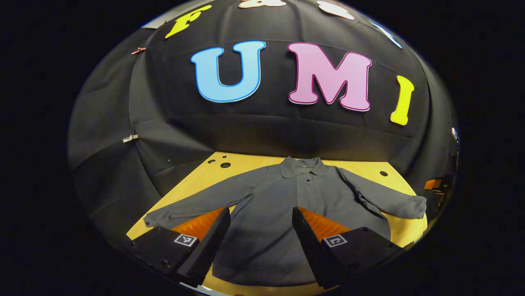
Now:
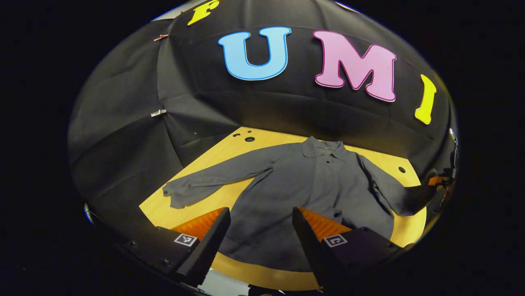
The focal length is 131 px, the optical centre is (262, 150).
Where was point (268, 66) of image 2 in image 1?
[241, 86]
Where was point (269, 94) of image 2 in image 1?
[241, 117]
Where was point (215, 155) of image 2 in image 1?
[193, 183]
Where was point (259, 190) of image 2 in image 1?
[244, 217]
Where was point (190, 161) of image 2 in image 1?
[167, 190]
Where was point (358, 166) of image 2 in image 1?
[339, 179]
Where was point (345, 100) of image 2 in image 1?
[320, 116]
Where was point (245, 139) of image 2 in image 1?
[221, 165]
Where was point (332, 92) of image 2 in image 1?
[306, 109]
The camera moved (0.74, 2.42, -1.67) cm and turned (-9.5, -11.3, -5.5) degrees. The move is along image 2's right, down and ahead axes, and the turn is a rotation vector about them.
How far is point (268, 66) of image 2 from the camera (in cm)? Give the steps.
Same point in image 1: (241, 86)
Lens distortion: too large to triangulate
Depth ~ 43.5 cm
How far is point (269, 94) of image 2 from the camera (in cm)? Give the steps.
Same point in image 1: (241, 117)
Lens distortion: too large to triangulate
Depth ~ 55.2 cm
